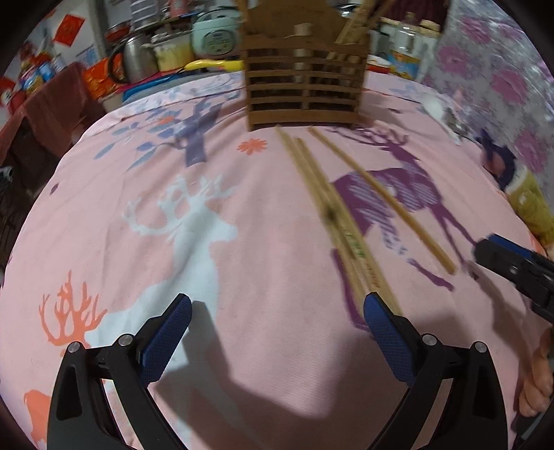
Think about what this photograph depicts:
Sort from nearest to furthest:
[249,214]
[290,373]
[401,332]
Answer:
[401,332], [290,373], [249,214]

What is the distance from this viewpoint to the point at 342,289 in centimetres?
12.4

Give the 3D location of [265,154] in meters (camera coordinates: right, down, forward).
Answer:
(-0.013, -0.080, 0.199)

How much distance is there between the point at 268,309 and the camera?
0.117 m

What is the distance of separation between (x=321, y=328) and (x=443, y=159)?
279 mm

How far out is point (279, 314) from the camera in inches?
4.54

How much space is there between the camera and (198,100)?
0.977 feet

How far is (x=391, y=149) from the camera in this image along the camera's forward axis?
216mm

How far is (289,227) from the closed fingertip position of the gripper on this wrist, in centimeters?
4.5

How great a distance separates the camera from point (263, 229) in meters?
0.148

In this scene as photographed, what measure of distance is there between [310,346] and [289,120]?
235mm

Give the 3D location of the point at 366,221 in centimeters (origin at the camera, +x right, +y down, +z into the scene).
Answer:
(6.8, -1.1, 15.4)

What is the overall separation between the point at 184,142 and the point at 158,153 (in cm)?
3.3

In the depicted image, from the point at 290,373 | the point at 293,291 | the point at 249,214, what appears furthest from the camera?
the point at 249,214

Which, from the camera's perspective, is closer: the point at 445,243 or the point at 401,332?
the point at 401,332

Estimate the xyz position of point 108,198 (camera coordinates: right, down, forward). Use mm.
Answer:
(-174, -38, 165)

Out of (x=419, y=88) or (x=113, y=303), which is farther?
(x=419, y=88)

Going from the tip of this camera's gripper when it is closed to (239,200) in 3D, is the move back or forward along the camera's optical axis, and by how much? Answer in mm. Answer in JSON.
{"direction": "forward", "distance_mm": 32}

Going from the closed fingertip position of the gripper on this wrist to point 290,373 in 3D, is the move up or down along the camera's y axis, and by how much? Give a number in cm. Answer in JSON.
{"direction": "down", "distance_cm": 3.9}

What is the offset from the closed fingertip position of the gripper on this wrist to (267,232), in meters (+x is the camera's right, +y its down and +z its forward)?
(-0.007, -0.037, 0.016)

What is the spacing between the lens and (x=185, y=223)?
5.86 inches

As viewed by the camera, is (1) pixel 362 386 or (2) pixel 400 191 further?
(2) pixel 400 191

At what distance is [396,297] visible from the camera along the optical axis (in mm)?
119

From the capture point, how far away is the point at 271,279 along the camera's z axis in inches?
5.01

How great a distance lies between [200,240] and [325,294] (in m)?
0.090

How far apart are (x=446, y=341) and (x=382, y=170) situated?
168 millimetres

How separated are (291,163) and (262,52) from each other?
0.128m
